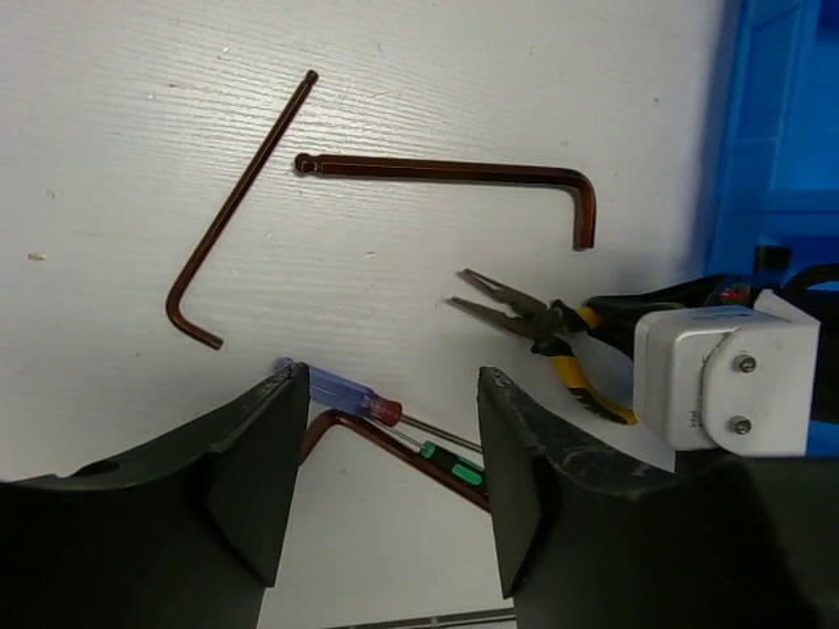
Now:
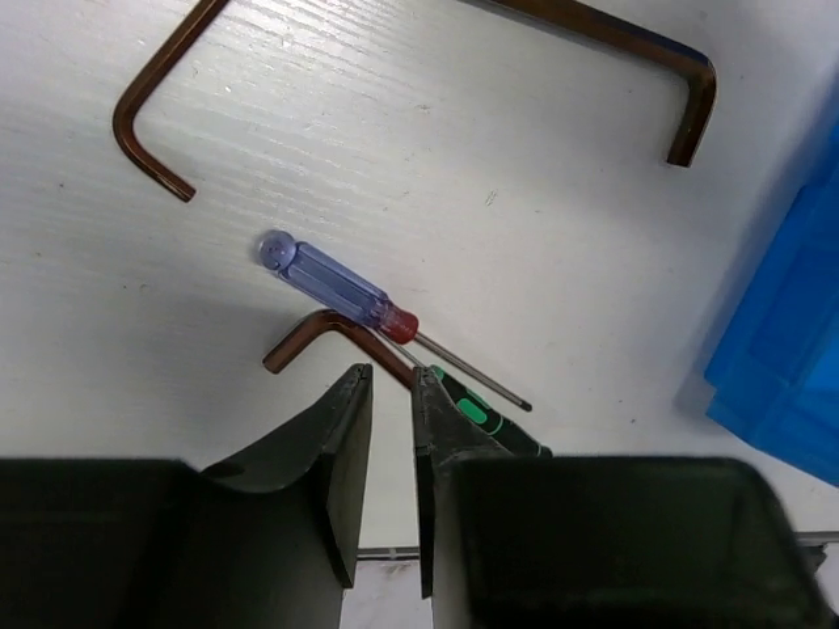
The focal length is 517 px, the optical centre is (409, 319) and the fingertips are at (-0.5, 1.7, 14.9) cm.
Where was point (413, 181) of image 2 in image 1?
[376, 304]
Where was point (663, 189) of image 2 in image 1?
[582, 268]
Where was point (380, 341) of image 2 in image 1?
[377, 427]
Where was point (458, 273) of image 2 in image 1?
[427, 363]
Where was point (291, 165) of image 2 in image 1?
[286, 311]
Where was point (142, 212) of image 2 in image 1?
[190, 363]
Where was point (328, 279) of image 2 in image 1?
[325, 386]
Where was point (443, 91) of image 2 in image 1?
[382, 238]
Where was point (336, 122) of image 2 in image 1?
[311, 276]
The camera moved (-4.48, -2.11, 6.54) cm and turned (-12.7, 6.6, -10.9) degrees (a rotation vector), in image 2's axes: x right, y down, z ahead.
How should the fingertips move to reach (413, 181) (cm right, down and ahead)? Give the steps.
Match in image 1: (376, 304)
Lens distortion: small
With the camera's turn undone = (376, 304) rotated by (12.7, -6.6, 10.9) degrees = (328, 174)
Shift in x = 328 - 413 = -85 px
Pixels from centre = 328 - 409 = -81 px
Depth = (focal length · move right - pixels from centre · move ahead) / shift = (517 · (-4.48) - (-81) · 6.54) / (-85) = (-2316.16 - (-529.74)) / (-85) = -1786.42 / (-85) = 21.0 cm
Right of the camera = (x - centre x) · depth / focal length = (413 - 409) · 21.0 / 517 = 0.2 cm
Down from the camera = (y - centre y) · depth / focal length = (181 - 319) · 21.0 / 517 = -5.6 cm
From the fingertips = (right, down, depth) - fingertips = (0.2, -5.6, 21.0) - (-0.5, 1.7, 14.9) = (0.7, -7.3, 6.1) cm
If I closed now, would that point be between the fingertips? no
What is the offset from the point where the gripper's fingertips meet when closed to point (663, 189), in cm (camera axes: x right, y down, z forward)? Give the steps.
Match in image 1: (582, 268)
Lens distortion: small
With the camera's turn undone = (582, 268) rotated by (12.7, -6.6, 10.9) degrees = (541, 181)
Shift in x = 541 - 663 = -122 px
Pixels from centre = 541 - 409 = 132 px
Depth = (focal length · move right - pixels from centre · move ahead) / shift = (517 · (-4.48) - 132 · 6.54) / (-122) = (-2316.16 - 863.28) / (-122) = -3179.44 / (-122) = 26.1 cm
Right of the camera ≈ 13.0 cm
Down from the camera ≈ -6.6 cm
From the fingertips = (right, down, depth) - fingertips = (13.0, -6.6, 26.1) - (-0.5, 1.7, 14.9) = (13.5, -8.3, 11.2) cm
If I closed now, would that point be between the fingertips? no
